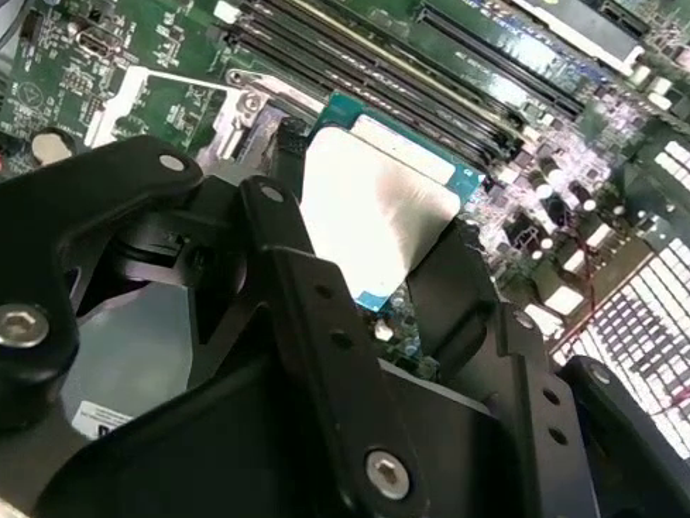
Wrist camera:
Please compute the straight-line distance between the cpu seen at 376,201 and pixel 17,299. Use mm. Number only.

96

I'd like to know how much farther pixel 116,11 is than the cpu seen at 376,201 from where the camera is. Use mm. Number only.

98

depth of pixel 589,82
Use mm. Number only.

260

